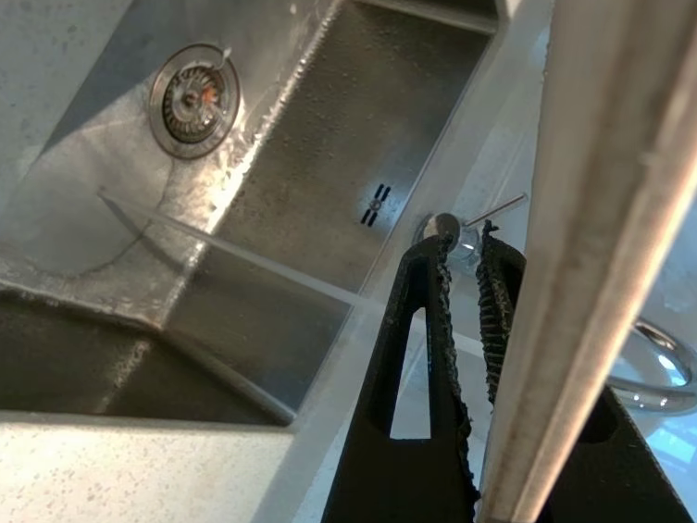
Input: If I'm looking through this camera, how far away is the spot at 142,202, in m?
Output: 0.588 m
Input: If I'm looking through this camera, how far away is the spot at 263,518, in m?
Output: 0.583 m
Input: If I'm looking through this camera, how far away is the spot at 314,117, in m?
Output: 0.677 m
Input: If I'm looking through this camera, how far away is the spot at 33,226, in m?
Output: 0.507 m
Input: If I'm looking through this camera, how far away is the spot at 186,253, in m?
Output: 0.657 m
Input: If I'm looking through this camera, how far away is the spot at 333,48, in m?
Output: 0.695 m
